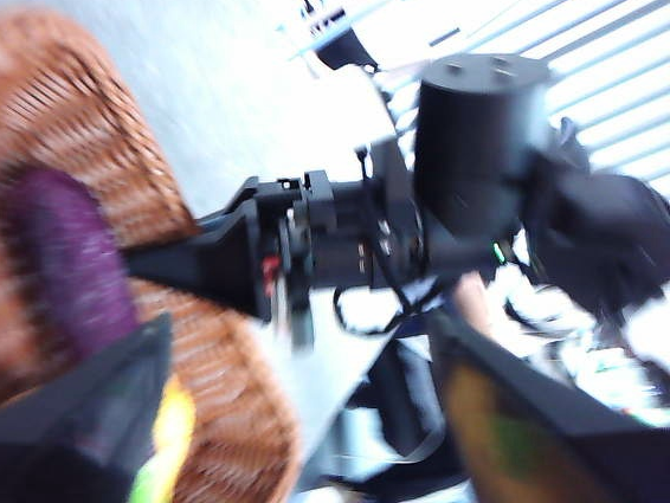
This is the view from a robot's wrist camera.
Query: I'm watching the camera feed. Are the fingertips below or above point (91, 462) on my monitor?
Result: The fingertips appear above point (91, 462) in the picture.
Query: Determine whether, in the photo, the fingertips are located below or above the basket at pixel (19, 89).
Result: In the photo, the fingertips are below the basket at pixel (19, 89).
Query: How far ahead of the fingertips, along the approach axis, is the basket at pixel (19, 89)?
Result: Roughly 14.7cm ahead of the tips.
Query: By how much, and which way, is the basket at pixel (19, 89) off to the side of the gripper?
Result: I'd say 13.3cm left.
